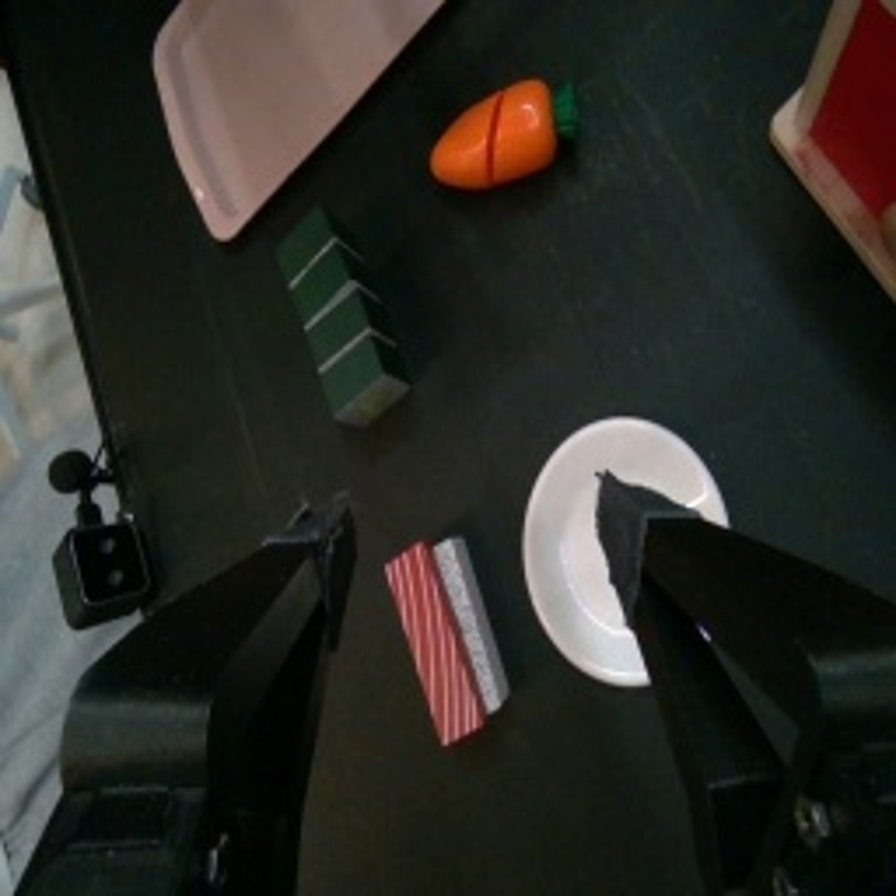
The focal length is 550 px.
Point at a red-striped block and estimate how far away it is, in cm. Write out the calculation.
Location: (428, 621)
Endpoints: (414, 650), (460, 635)
Size in the image = √((460 - 414)² + (650 - 635)²) = 48 px
Physical size ≈ 2.6 cm
Distance from the camera = focal length × physical size / size in the image = 550 × 2.6 / 48 = 29.8 cm
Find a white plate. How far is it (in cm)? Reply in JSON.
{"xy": [575, 600], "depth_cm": 27.8}
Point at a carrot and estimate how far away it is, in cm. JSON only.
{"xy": [512, 134], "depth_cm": 28.2}
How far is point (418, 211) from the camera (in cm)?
33.5
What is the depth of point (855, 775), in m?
0.068
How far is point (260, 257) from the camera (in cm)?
37.8
